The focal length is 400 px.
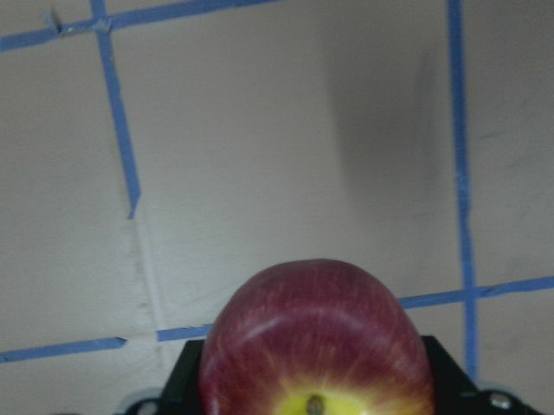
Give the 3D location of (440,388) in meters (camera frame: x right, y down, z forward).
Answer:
(0.048, 0.056, 0.122)

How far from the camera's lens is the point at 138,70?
0.28 m

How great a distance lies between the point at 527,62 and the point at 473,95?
0.138 feet

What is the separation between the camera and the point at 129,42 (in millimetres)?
279

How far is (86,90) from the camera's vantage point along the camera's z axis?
0.28 metres

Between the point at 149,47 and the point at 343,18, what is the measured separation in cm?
13.6

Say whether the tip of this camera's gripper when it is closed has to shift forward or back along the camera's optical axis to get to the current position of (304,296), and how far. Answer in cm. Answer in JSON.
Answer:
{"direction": "back", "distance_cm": 3.9}

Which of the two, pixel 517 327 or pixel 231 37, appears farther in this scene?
pixel 517 327

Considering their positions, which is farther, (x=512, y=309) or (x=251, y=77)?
(x=512, y=309)

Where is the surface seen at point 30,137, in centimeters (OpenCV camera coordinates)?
(-18.5, -4.9, 29.2)

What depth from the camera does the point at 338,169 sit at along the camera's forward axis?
0.29 meters

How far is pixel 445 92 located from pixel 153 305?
0.27 m

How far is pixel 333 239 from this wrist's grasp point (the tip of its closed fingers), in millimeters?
151

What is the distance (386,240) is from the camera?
303 millimetres

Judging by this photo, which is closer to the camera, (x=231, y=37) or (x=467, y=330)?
(x=231, y=37)

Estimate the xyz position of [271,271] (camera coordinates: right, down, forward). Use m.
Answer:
(-0.004, 0.023, 0.138)

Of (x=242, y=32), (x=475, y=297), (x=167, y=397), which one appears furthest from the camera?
(x=475, y=297)

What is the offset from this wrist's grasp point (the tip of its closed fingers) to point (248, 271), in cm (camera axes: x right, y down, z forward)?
(-3.7, -0.8, 15.0)

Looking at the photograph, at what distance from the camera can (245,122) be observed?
0.945 feet

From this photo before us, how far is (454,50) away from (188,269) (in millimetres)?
251

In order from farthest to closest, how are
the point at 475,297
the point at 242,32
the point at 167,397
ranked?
the point at 475,297
the point at 242,32
the point at 167,397

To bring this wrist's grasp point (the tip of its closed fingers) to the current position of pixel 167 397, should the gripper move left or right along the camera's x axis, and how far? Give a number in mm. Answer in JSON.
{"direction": "left", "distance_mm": 43}

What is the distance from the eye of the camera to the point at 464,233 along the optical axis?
30.1 centimetres

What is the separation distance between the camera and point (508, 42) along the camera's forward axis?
0.902 ft

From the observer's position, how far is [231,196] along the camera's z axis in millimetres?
299

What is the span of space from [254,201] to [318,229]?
0.05m

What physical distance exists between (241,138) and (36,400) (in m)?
0.28
